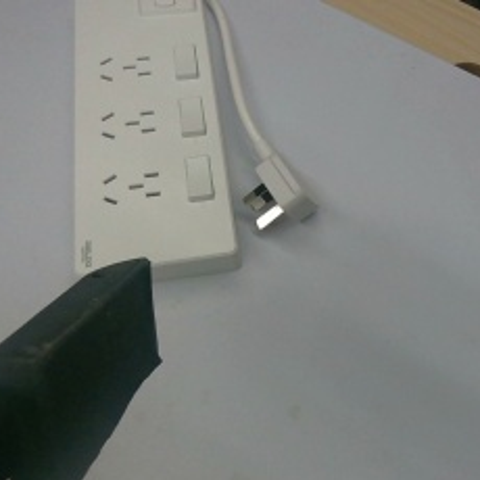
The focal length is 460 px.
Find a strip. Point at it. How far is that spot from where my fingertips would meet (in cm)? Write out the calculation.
Where the fingertips would meet: at (343, 276), depth ~ 11.2 cm
Strip: at (149, 134), depth ~ 26.9 cm
Forward = object depth - fingertip depth = 26.9 - 11.2 = 15.7 cm
Right of the fingertips ~ -10.3 cm
Down from the fingertips ~ -7.5 cm
Total distance = sqrt(forward**2 + right**2 + down**2) = sqrt(15.7**2 + (-10.3)**2 + (-7.5)**2) = 20.2 cm
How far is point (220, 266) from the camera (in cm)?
25.6
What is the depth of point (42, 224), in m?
0.27
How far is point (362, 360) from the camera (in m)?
0.25
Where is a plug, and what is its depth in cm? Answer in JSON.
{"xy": [278, 205], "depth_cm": 26.8}
